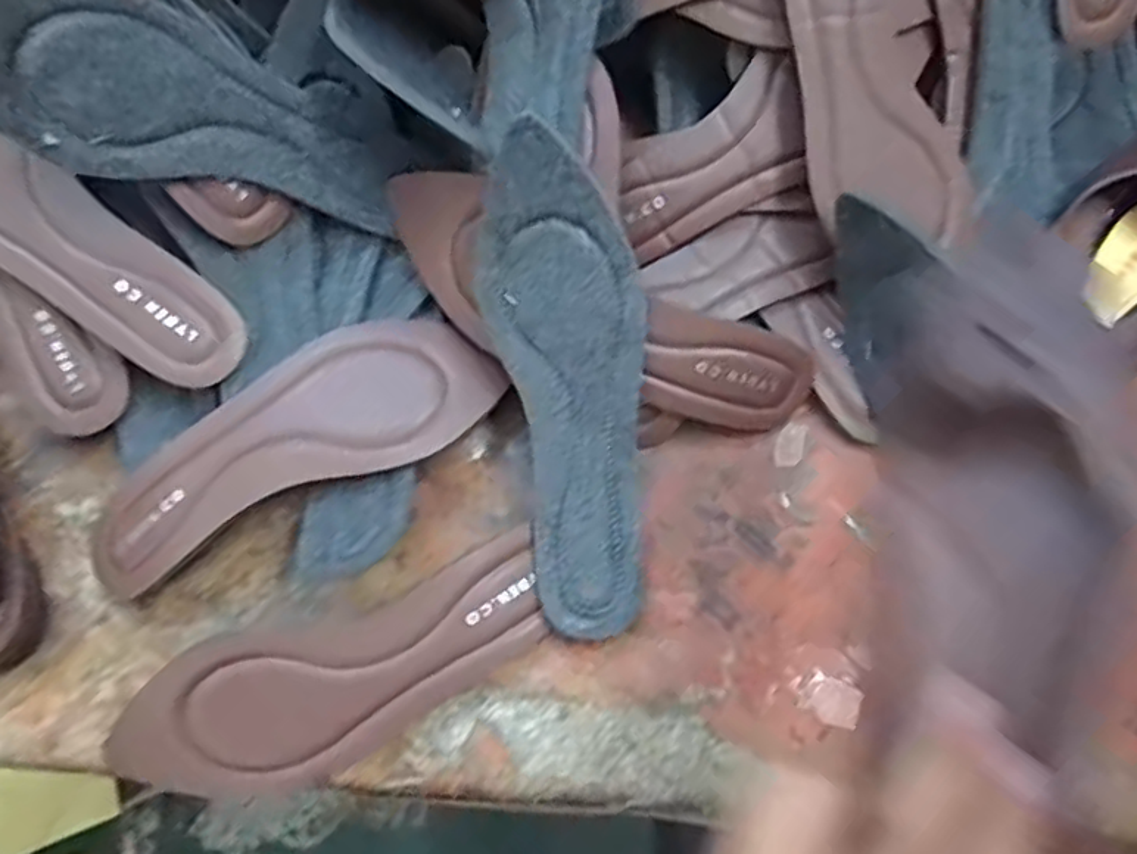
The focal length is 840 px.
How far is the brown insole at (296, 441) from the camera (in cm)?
44.2
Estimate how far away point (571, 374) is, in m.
0.402
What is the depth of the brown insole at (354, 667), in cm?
40.8
